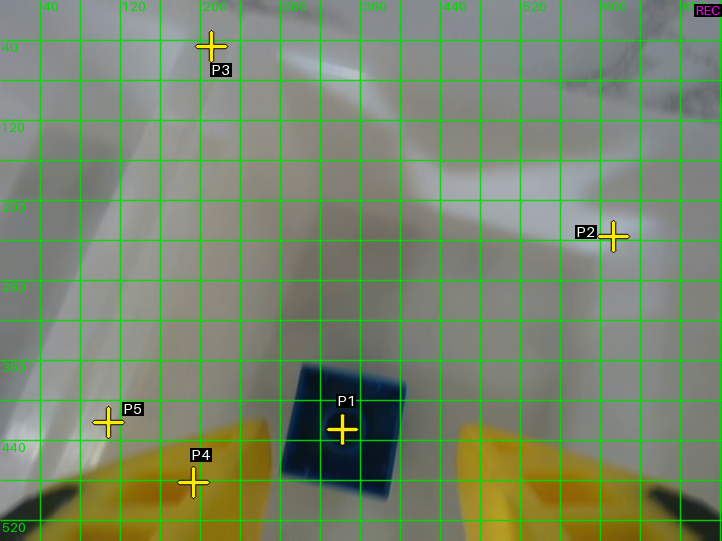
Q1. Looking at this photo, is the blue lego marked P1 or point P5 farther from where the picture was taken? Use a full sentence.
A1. For the blue lego marked P1 versus point P5, the deeper object is the blue lego marked P1.

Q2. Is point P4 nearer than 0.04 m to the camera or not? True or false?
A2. false

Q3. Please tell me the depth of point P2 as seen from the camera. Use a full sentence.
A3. Along the camera's viewing axis, point P2 is 0.124 m out.

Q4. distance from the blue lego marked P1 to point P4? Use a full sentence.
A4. The segment joining the blue lego marked P1 and point P4 has a length of 0.065 m.

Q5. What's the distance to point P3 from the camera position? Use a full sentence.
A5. The camera's distance to point P3 comes out to 0.098 m.

